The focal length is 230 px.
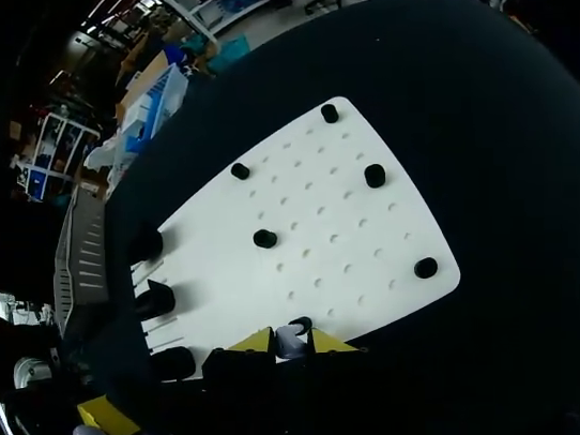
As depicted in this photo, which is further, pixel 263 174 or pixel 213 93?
pixel 213 93

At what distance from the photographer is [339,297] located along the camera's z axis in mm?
125

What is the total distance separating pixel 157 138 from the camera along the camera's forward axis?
29.3 cm

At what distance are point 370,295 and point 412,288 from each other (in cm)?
2.5

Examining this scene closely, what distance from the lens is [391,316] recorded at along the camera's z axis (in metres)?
0.110

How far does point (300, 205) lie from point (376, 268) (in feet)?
0.209

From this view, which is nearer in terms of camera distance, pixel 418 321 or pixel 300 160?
pixel 418 321

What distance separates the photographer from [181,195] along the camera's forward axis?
22.3 centimetres

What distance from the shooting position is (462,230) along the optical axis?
108 millimetres

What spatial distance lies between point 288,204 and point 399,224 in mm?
74

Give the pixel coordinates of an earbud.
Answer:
[290,345]

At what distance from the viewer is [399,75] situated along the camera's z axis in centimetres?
15.0

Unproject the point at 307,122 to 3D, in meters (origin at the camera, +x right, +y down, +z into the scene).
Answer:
(0.013, -0.074, 0.164)

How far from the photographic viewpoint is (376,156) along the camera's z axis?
0.135 meters

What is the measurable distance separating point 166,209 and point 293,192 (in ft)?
0.533

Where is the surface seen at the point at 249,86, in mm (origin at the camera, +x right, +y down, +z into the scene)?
(-45, -149, 221)

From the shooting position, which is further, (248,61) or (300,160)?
(248,61)

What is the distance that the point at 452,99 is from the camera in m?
0.127
